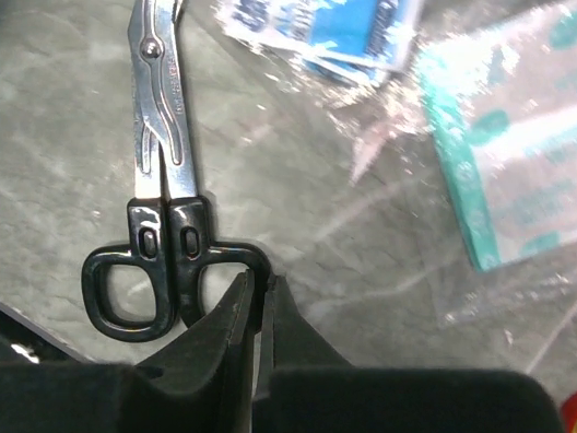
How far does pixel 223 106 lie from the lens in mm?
142

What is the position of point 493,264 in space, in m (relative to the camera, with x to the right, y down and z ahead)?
(0.061, 0.014, 0.141)

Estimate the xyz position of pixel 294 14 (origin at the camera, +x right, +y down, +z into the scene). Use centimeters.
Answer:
(0.2, -5.4, 12.7)

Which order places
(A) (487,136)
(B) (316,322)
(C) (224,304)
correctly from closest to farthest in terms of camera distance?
1. (C) (224,304)
2. (A) (487,136)
3. (B) (316,322)

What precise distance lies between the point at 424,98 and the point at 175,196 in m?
0.079

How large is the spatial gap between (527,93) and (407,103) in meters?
0.032

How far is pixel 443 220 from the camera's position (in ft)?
0.473

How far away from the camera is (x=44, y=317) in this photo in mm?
162

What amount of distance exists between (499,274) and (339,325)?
0.171 feet

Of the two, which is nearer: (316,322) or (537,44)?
(537,44)

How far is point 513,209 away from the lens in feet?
0.449

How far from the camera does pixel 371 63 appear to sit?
0.129m

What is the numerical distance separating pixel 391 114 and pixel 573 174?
2.09 inches

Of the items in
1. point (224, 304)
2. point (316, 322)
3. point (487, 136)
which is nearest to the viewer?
point (224, 304)

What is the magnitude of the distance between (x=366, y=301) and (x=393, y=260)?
0.052 ft

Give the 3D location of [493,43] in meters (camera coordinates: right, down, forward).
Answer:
(0.056, -0.047, 0.130)

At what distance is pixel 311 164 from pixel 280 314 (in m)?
0.054

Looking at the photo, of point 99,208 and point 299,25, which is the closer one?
point 299,25

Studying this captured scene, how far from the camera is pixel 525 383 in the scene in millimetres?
33

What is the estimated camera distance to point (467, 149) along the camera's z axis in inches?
5.33

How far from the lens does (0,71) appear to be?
0.145 metres

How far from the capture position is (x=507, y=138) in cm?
13.3
